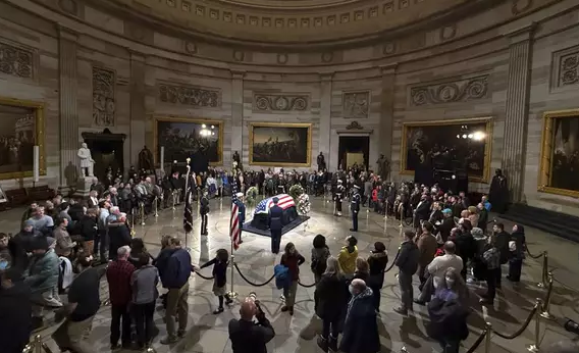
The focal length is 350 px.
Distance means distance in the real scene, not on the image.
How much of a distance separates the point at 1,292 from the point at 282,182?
16.4 metres

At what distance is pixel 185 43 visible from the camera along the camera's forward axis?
2254cm

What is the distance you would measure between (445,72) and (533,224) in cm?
939

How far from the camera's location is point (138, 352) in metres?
5.34

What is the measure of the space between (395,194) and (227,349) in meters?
11.8

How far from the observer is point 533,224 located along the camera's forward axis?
44.6ft

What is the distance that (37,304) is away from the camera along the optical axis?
581 centimetres

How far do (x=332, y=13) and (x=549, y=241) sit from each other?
19186mm

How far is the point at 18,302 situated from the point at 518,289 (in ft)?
31.3

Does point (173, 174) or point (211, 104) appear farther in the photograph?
point (211, 104)

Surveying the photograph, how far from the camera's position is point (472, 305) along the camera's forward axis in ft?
24.2

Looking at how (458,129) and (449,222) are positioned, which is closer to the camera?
(449,222)

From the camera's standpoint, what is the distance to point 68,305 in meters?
4.42

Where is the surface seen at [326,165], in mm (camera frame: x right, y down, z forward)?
(2598, -743, 24683)

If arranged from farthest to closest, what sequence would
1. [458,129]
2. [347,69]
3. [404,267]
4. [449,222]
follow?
[347,69], [458,129], [449,222], [404,267]

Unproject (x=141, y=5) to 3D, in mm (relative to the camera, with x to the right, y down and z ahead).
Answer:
(-8532, -9794, 19938)

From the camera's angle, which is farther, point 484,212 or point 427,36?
point 427,36

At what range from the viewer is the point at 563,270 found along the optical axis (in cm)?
925

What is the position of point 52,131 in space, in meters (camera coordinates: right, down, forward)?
(-10.82, -2.07, 15.59)

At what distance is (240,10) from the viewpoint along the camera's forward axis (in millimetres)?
24316

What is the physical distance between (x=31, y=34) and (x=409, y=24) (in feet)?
61.9

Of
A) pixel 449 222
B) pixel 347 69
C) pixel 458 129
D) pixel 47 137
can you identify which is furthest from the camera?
pixel 347 69

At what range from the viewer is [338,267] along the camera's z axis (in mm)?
5437
